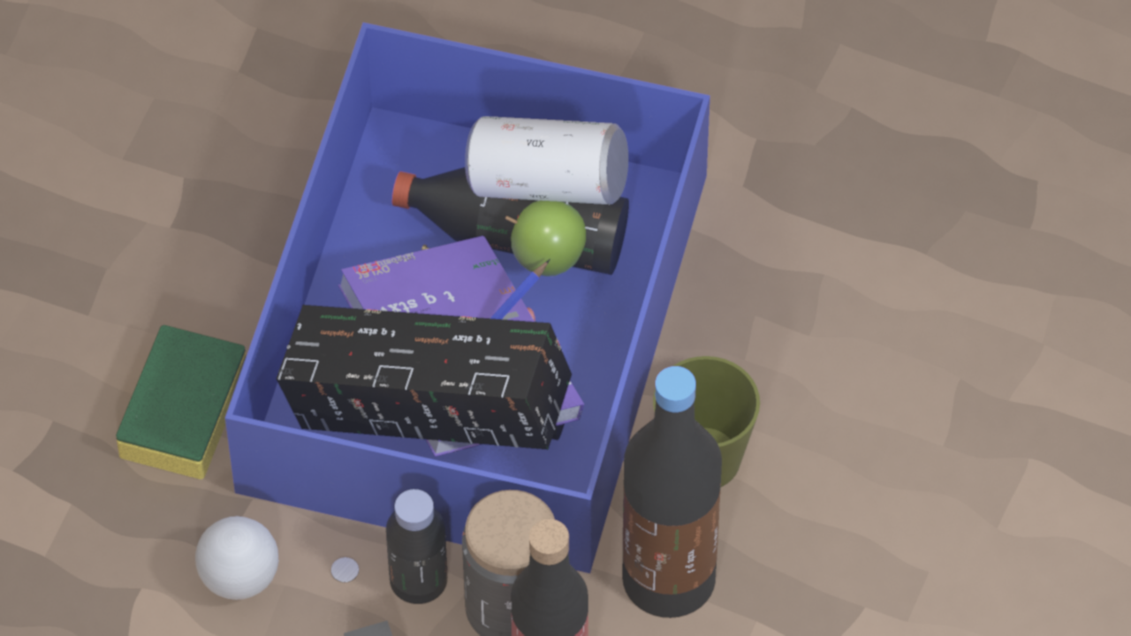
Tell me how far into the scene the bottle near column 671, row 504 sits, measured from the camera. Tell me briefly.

11.6ft from the camera.

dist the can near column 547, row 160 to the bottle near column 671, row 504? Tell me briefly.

It's about 1.2ft.

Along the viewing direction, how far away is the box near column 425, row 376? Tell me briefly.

Somewhere near 11.9ft.

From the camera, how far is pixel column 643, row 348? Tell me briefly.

Its depth is about 12.3ft.

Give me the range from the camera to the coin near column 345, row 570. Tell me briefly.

That's 12.2ft.

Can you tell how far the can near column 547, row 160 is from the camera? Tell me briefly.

Depth: 12.3ft.

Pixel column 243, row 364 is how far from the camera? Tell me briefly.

Approximately 12.5ft.

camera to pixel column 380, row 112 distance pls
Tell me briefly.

It's roughly 13.0ft from the lens.

